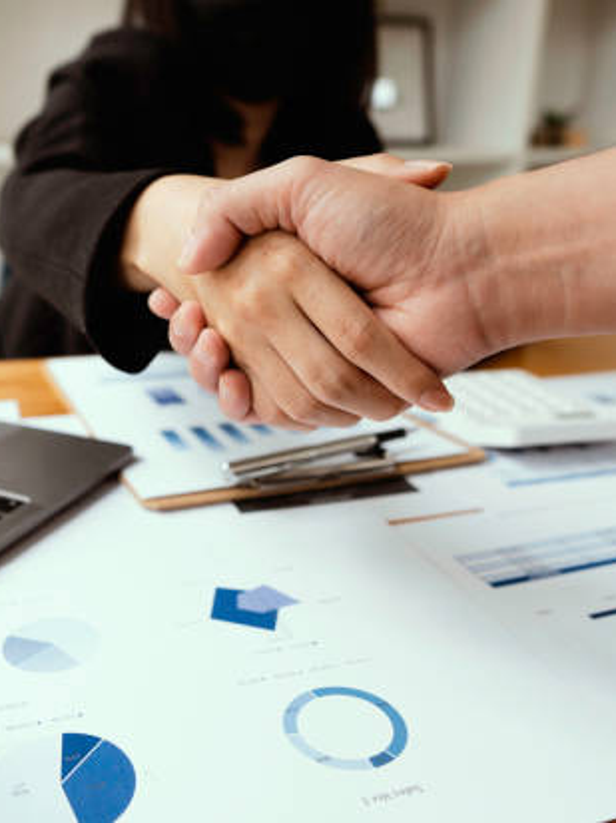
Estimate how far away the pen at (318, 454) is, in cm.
54.0
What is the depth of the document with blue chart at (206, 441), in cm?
62.7
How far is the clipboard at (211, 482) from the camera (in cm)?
53.4
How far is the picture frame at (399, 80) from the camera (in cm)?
197.6
